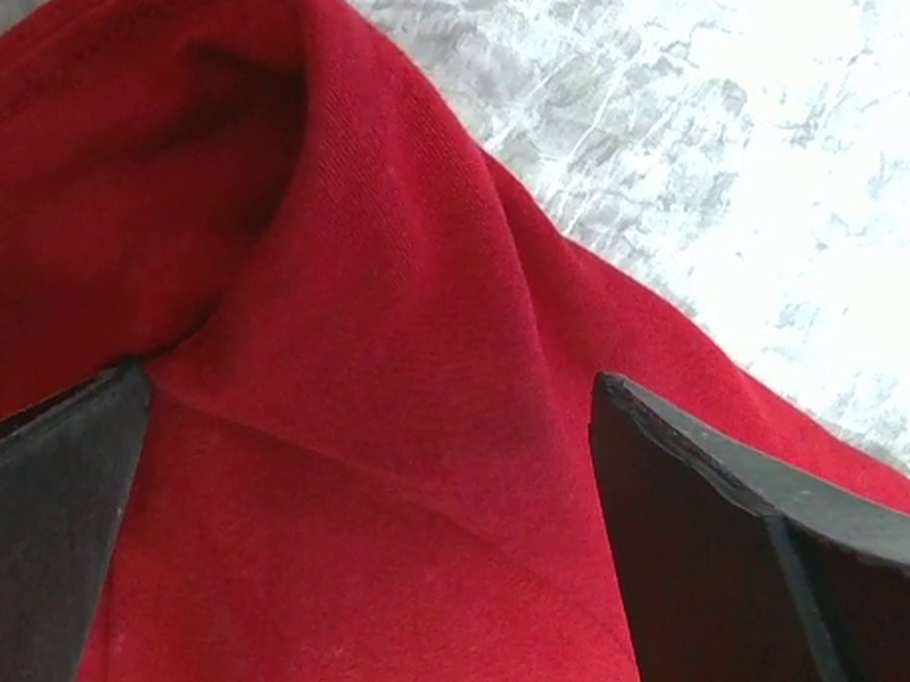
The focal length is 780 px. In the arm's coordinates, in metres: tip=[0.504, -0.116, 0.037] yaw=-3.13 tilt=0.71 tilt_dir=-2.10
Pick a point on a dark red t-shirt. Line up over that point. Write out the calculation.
Dark red t-shirt: at (358, 466)
Spot straight below the gripper: (359, 381)
Error right in the image ≈ 0.003 m
Error up in the image ≈ -0.022 m
Image right, in the arm's axes = (cos(yaw), sin(yaw)) = (cos(-3.13), sin(-3.13)) = (-1.000, -0.012)
Image up, in the arm's axes = (-sin(yaw), cos(yaw)) = (0.012, -1.000)
Move = error right × image right + error up × image up = 0.003 × (-1.000, -0.012) + (-0.022) × (0.012, -1.000) = (-0.003, 0.022) m
Goal = tip + move = (0.504, -0.116) + (-0.003, 0.022) = (0.501, -0.094) m
Length of the move = √((-0.003)² + 0.022²) = 0.022 m
Lined up before moving (within 0.02 m)? 0.022 ≥ 0.02, so no
